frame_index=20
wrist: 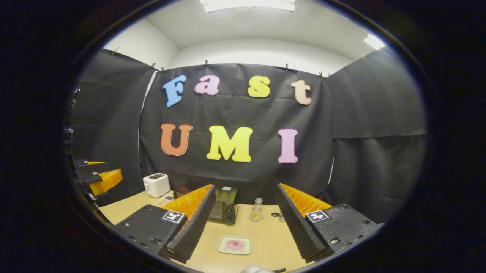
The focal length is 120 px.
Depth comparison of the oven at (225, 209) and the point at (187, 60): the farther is the point at (187, 60).
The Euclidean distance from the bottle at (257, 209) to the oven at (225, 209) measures 183 mm.
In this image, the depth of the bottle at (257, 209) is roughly 563 mm.
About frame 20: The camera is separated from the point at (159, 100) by 959 mm.
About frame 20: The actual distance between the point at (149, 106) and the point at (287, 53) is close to 1772 mm.
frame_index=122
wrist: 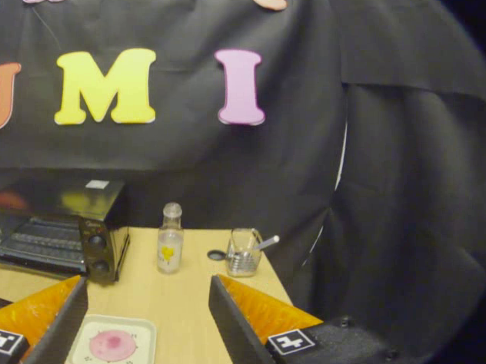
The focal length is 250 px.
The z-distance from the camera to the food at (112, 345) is 287 mm.
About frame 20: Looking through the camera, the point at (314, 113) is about 926 mm away.
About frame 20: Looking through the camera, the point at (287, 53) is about 1085 mm away.
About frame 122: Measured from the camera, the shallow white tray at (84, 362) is 232 mm away.
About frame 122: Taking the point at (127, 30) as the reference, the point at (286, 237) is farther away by 386 mm.
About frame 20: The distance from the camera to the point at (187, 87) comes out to 967 mm.
